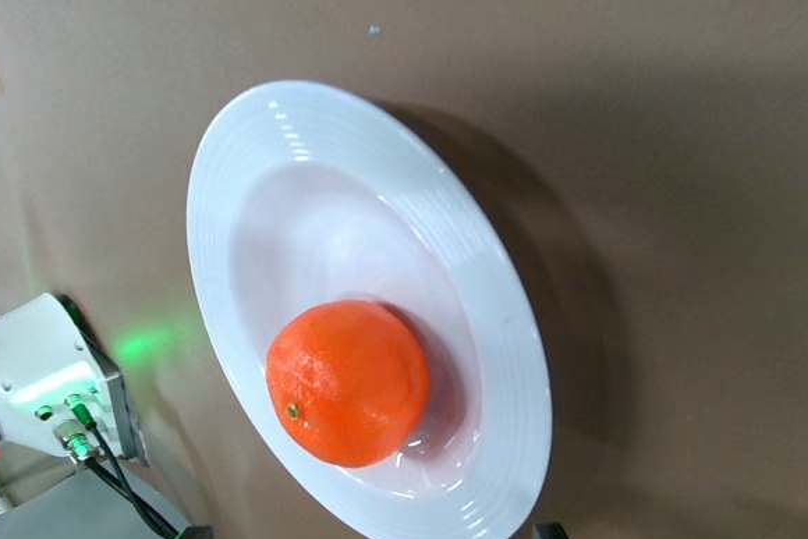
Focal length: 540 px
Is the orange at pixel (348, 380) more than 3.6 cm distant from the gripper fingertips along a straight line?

Yes

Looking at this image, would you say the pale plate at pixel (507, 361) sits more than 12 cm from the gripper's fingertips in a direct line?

No

